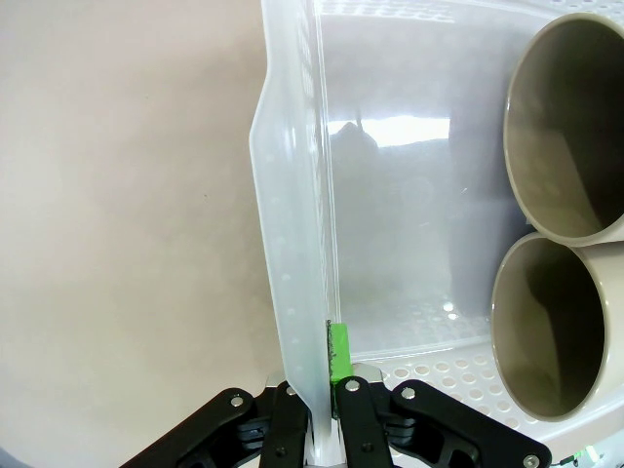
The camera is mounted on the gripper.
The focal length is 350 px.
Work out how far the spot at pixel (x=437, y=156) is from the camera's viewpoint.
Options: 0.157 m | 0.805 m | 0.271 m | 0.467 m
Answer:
0.157 m
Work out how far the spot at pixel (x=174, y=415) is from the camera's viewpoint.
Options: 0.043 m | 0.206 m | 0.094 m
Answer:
0.206 m
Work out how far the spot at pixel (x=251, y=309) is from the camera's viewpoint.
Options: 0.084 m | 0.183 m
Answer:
0.183 m
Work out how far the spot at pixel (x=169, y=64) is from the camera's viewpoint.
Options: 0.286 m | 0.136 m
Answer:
0.136 m
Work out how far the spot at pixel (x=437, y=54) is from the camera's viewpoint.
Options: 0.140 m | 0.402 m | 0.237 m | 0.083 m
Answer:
0.140 m
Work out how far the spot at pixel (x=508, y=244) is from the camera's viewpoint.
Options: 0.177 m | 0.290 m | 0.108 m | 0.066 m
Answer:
0.177 m
